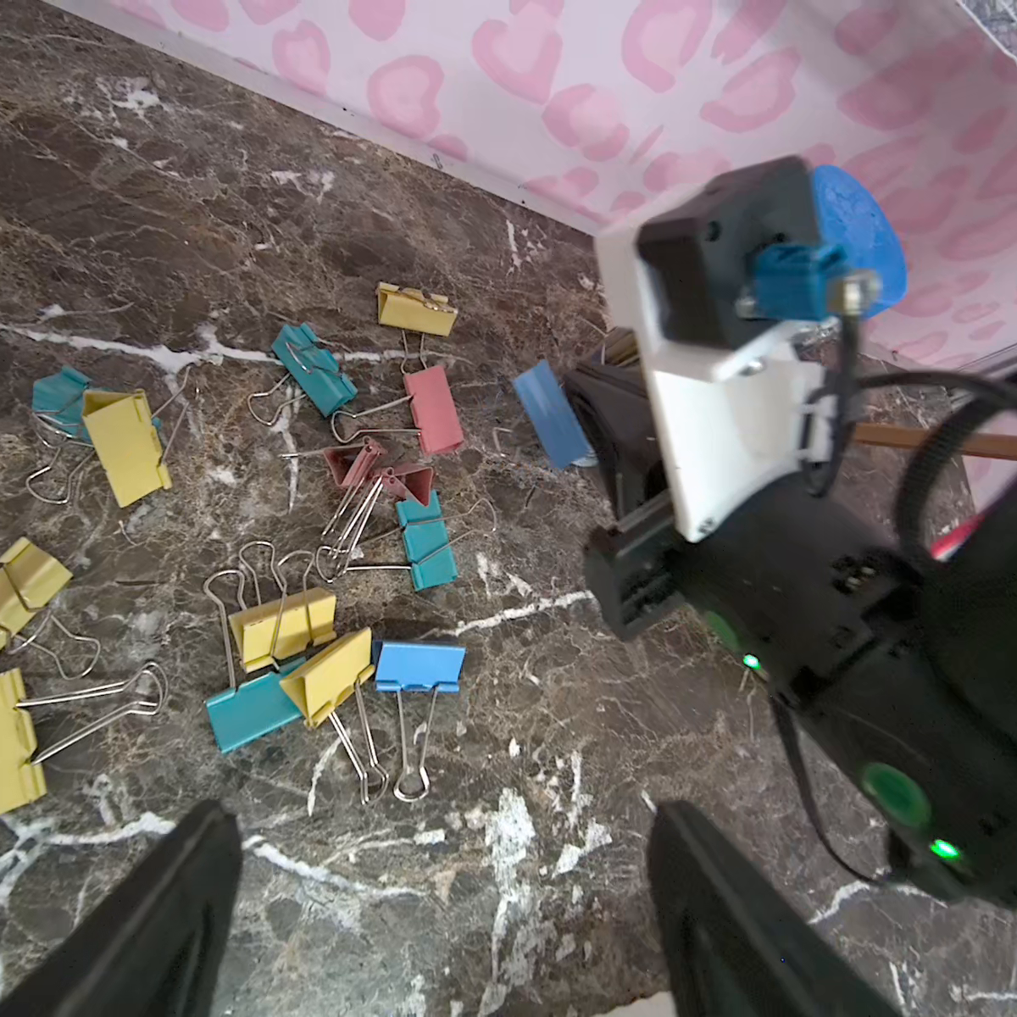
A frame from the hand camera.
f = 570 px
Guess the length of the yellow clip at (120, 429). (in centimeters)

It's 4.9 cm long.

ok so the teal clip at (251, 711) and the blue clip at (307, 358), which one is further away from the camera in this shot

Farther: the blue clip

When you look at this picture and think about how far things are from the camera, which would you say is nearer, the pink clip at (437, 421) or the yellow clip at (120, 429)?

That's the yellow clip.

